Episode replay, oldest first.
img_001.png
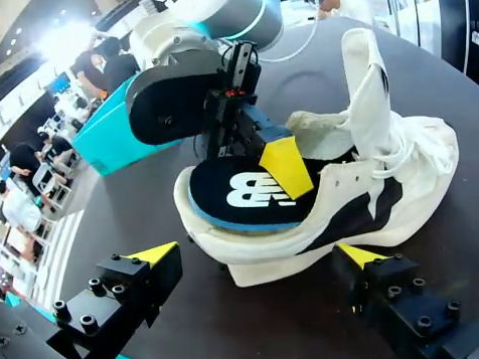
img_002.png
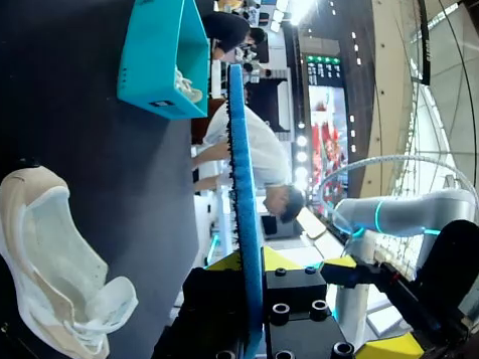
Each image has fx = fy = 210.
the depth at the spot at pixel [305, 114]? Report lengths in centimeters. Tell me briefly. About 623.1 cm from the camera.
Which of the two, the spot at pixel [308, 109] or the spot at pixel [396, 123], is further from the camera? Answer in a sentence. The spot at pixel [308, 109] is further away.
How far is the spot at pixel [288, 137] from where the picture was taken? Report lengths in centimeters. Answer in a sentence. Its depth is about 650.7 cm.
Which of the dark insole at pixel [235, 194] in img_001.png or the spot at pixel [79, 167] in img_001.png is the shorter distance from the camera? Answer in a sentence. The dark insole at pixel [235, 194] in img_001.png is nearer the lens.
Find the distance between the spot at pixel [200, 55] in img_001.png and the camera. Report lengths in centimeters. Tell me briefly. Depth: 18.3 cm.
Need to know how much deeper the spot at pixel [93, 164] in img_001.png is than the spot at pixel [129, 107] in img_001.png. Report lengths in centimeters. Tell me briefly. Something like 33.5 cm.
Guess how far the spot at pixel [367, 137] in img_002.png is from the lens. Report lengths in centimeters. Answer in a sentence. It's about 536.1 cm away.
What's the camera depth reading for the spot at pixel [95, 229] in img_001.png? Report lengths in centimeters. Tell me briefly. 38.1 cm or so.
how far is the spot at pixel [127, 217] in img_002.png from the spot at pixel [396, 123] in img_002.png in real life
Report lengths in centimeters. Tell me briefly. Close to 630.3 cm.
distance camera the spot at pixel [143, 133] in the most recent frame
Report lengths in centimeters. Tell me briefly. About 52.3 cm from the camera.
